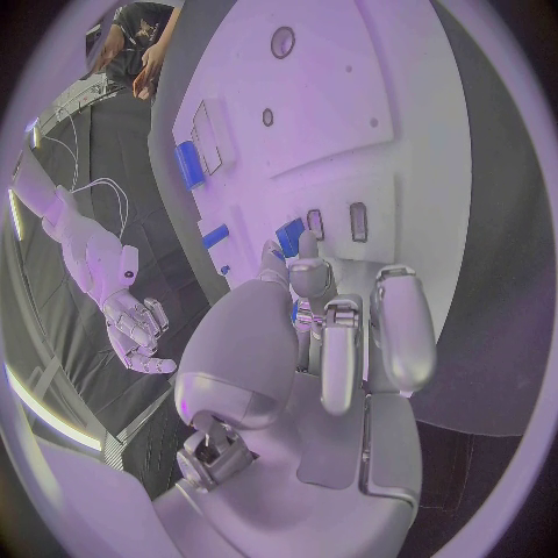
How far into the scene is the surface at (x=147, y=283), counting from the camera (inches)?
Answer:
29.6 in
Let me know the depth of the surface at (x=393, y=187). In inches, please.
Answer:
3.0 in
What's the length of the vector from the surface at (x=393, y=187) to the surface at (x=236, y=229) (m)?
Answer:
0.182 m
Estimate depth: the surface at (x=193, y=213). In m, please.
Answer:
0.327 m
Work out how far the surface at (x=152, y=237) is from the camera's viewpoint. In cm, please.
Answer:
74.8 cm
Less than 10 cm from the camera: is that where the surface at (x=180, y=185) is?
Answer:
No
